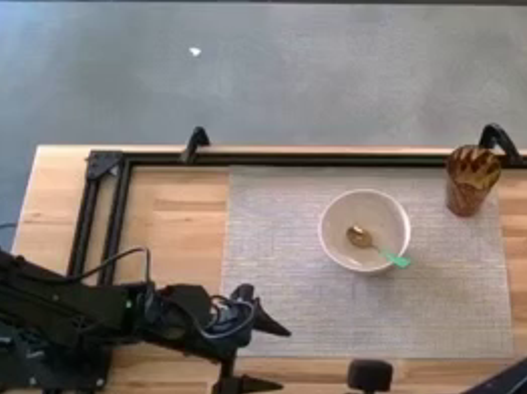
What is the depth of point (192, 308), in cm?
80.7
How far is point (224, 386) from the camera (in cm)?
86.2
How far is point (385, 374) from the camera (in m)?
0.884
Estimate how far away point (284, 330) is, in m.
0.966
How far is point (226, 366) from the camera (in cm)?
89.8
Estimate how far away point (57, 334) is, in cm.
89.3
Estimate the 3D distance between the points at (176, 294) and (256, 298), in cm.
15.8
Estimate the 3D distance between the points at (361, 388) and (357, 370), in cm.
2.5
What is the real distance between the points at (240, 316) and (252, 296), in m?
0.086
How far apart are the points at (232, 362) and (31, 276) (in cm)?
28.3
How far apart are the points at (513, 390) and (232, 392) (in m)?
0.375
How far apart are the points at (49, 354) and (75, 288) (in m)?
0.171
